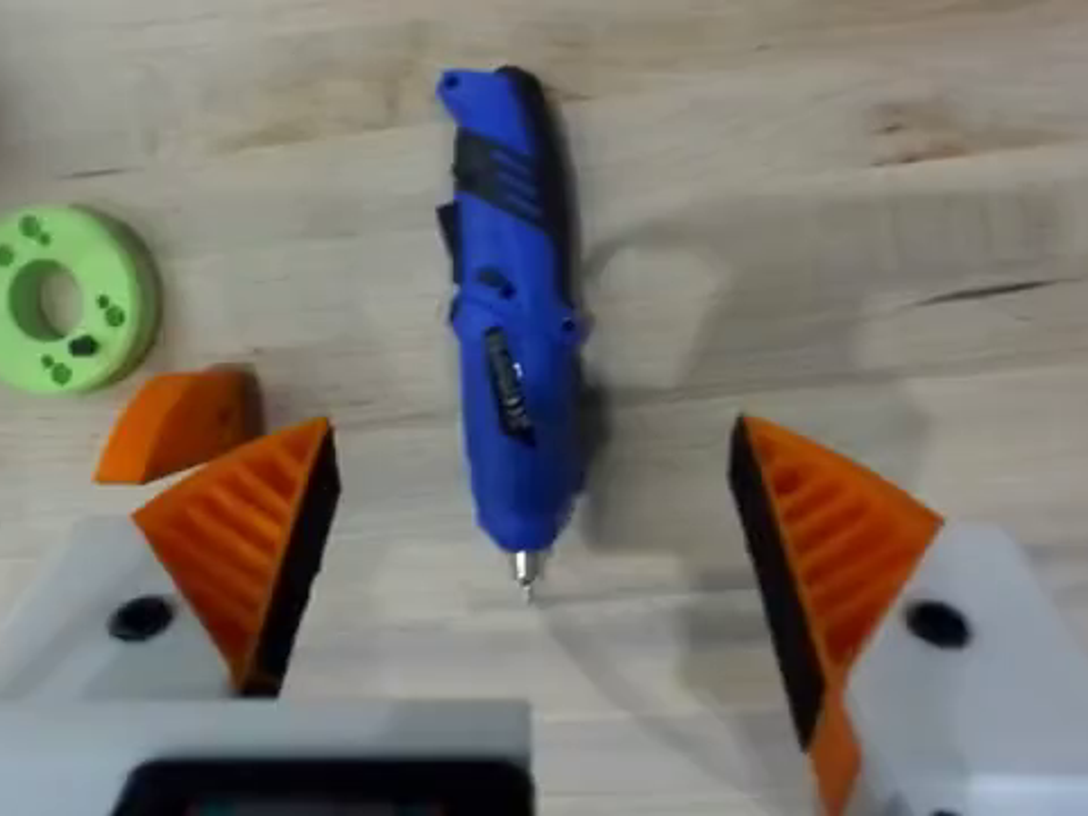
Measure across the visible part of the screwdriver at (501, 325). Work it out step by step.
Physical size ≈ 5.5 cm
Edges: (451, 330), (584, 317)
Size in pixels = √((584 − 451)² + (330 − 317)²) = 134 px
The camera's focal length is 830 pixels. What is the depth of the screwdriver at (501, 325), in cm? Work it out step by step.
Distance from the camera = focal length × physical size ÷ size in pixels = 830 × 5.5 ÷ 134 = 34.1 cm
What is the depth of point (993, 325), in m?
0.351
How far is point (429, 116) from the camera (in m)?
0.373
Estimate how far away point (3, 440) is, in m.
0.412
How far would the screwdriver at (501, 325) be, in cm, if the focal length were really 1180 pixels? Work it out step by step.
Distance from the camera = focal length × physical size ÷ size in pixels = 1180 × 5.5 ÷ 134 = 48.4 cm
